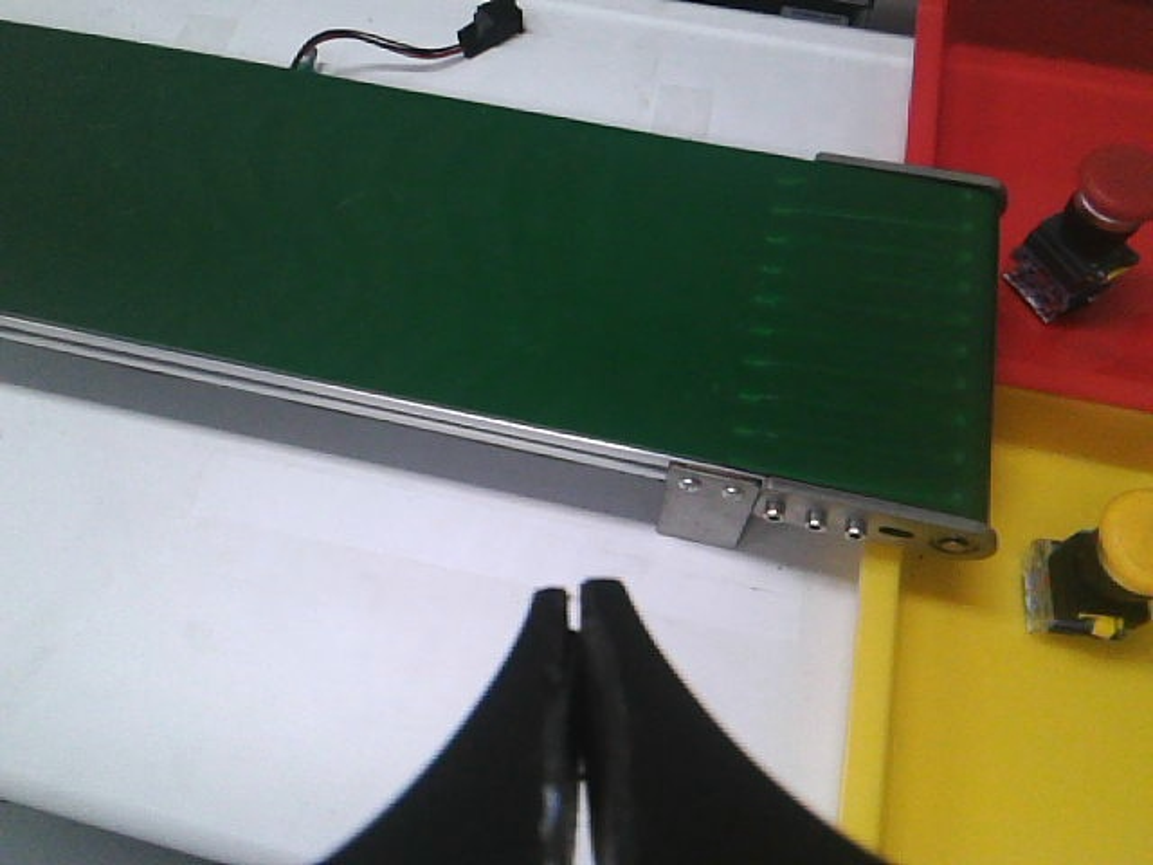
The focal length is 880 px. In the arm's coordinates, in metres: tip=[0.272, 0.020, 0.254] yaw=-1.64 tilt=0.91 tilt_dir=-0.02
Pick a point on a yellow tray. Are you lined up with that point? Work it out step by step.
Yellow tray: at (1002, 739)
Going straight down, the gripper lands at: (636, 841)
Gap right in the image ≈ 0.137 m
Gap up in the image ≈ 0.030 m
Image right, in the arm's axes = (cos(yaw), sin(yaw)) = (cos(-1.64), sin(-1.64)) = (-0.069, -0.998)
Image up, in the arm's axes = (-sin(yaw), cos(yaw)) = (0.998, -0.069)
Move = gap right × image right + gap up × image up = 0.137 × (-0.069, -0.998) + 0.030 × (0.998, -0.069) = (0.020, -0.139) m
Target = tip + move = (0.272, 0.020) + (0.020, -0.139) = (0.292, -0.119) m
Length of the move = √(0.020² + (-0.139)²) = 0.140 m
Lined up (within 0.02 m)? 0.140 ≥ 0.02, so no
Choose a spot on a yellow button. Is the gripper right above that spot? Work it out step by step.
Yellow button: at (1126, 521)
Going straight down, the gripper lands at: (636, 841)
Gap right in the image ≈ 0.167 m
Gap up in the image ≈ 0.082 m
Image right, in the arm's axes = (cos(yaw), sin(yaw)) = (cos(-1.64), sin(-1.64)) = (-0.069, -0.998)
Image up, in the arm's axes = (-sin(yaw), cos(yaw)) = (0.998, -0.069)
Move = gap right × image right + gap up × image up = 0.167 × (-0.069, -0.998) + 0.082 × (0.998, -0.069) = (0.070, -0.172) m
Target = tip + move = (0.272, 0.020) + (0.070, -0.172) = (0.342, -0.152) m
Length of the move = √(0.070² + (-0.172)²) = 0.186 m
Lined up (within 0.02 m)? 0.186 ≥ 0.02, so no
